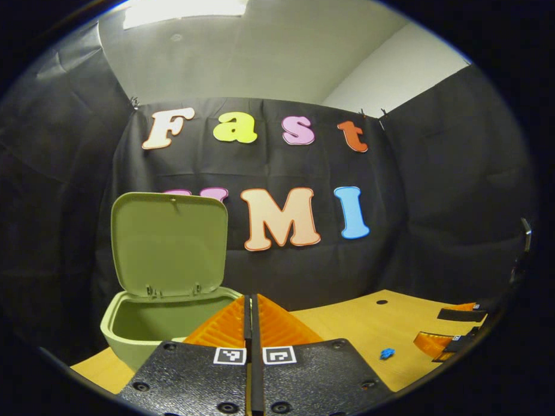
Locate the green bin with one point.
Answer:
[151, 327]

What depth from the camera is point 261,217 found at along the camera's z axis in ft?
2.547

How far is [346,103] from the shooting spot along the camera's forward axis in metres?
1.533

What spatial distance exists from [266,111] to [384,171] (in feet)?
2.527

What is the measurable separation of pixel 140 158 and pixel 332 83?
6.739ft

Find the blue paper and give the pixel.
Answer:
[387,352]

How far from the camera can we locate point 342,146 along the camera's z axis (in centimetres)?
98.0

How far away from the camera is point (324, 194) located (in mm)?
868

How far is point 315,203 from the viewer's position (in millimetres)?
846

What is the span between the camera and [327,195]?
86.9 centimetres

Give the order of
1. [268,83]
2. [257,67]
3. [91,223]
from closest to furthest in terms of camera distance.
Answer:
[91,223]
[257,67]
[268,83]

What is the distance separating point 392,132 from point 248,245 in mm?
1128

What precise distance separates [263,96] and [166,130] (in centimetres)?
159.0

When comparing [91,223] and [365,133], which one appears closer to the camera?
[91,223]

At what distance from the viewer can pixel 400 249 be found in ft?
2.699

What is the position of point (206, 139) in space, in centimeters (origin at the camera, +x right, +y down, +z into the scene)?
(-33.4, -38.5, 81.9)

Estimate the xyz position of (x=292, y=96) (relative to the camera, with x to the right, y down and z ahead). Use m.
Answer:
(0.231, -1.512, 1.911)

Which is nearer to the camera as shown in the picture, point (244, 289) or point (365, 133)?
point (244, 289)

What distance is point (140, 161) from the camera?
2.358 feet
